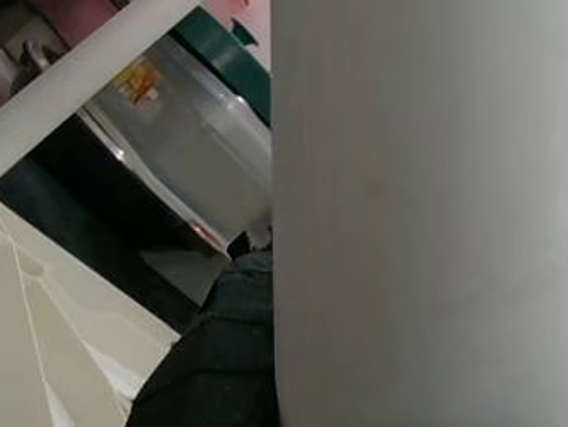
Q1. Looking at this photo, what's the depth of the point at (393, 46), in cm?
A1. About 5.4 cm.

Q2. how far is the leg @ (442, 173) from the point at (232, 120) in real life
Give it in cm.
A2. About 83.2 cm.

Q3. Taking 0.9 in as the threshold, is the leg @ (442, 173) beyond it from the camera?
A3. Yep.

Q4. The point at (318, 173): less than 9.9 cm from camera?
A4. Yep.

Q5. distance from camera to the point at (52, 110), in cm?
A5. About 54.4 cm.

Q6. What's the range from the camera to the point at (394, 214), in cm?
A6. About 5.4 cm.

